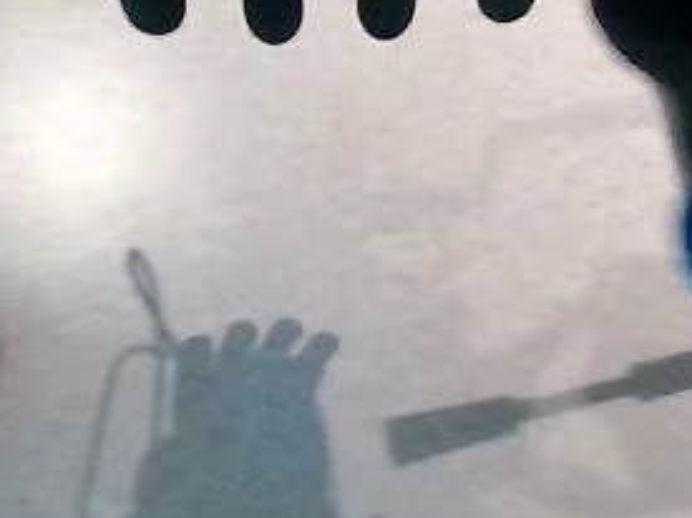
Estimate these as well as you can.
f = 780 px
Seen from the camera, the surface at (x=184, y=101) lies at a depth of 48 cm.
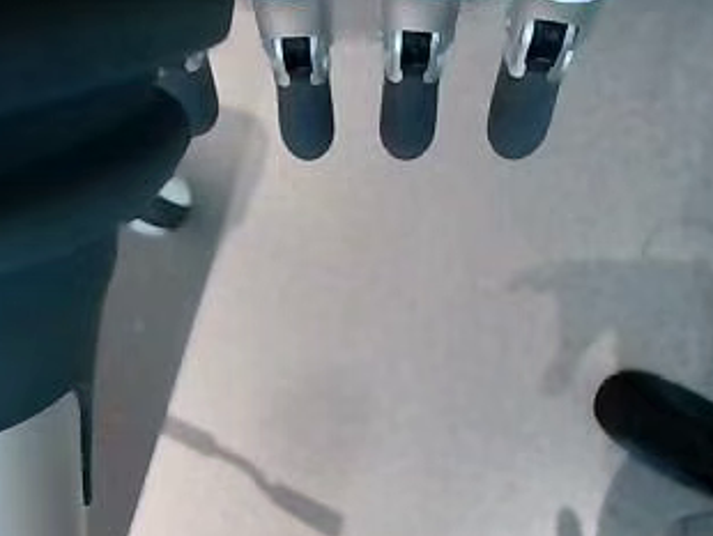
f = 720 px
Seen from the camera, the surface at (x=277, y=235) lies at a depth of 77 cm.
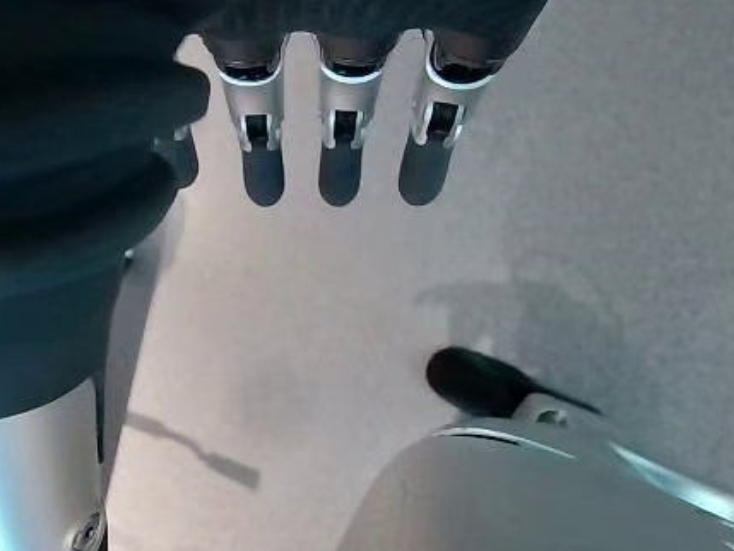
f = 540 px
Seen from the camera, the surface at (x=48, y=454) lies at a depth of 9 cm.
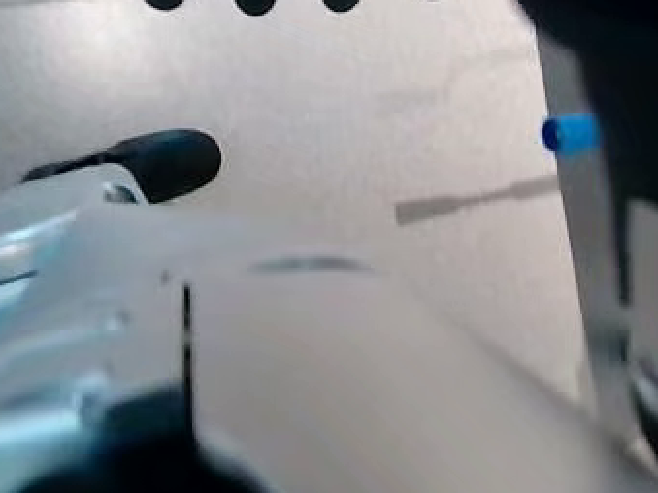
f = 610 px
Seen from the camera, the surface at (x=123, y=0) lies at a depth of 59 cm.
